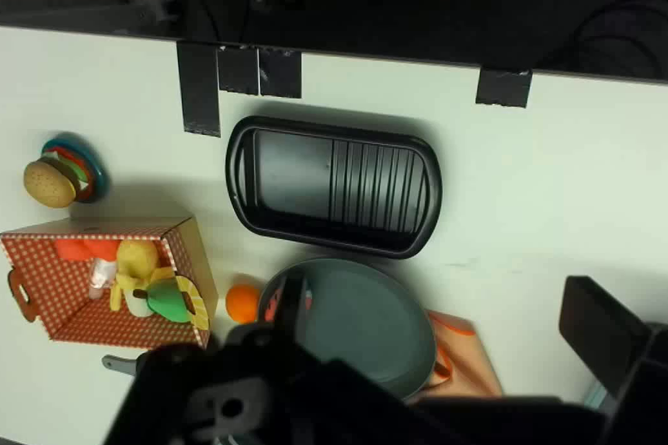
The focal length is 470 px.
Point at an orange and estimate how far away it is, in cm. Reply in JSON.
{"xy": [242, 302], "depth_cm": 65.3}
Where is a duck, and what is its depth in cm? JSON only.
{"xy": [136, 260], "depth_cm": 64.1}
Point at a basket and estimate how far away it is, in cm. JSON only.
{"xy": [156, 331], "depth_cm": 69.7}
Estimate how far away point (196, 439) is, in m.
0.11
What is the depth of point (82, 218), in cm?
69.8
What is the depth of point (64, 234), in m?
0.61
